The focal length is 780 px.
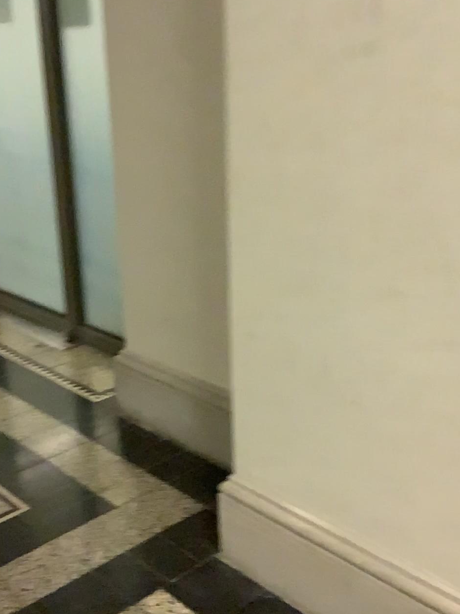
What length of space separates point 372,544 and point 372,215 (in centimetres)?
76

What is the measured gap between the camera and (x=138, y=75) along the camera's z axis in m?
2.59

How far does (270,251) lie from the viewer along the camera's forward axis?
72.0 inches

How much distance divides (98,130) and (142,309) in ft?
3.51

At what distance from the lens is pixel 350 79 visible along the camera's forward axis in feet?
5.13

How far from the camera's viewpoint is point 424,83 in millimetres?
1447

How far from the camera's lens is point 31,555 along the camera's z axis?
7.29ft

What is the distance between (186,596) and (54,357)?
1833mm

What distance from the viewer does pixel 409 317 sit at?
5.25 ft

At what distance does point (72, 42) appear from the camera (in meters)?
3.47

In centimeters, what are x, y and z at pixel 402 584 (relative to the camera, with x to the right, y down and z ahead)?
(38, 62, 175)

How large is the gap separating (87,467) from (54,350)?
3.74ft

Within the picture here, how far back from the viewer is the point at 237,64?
69.2 inches

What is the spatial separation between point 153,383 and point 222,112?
4.32 ft

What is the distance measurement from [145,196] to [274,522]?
125cm

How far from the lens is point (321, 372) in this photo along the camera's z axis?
1812 millimetres

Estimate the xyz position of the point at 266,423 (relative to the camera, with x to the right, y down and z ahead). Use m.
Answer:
(0.09, 0.30, 2.00)

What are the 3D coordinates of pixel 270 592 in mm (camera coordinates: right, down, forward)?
(106, 753, 2062)
